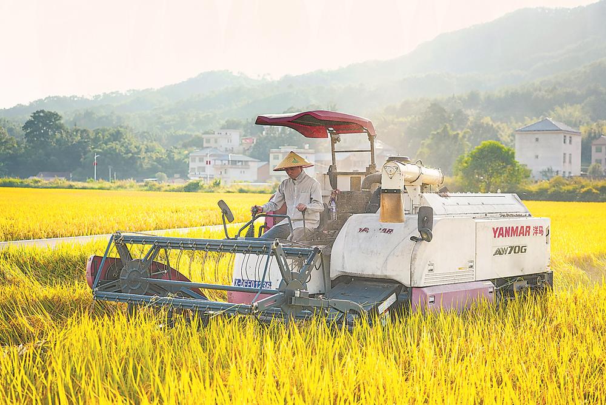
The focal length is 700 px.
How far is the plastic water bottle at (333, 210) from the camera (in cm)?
831.2
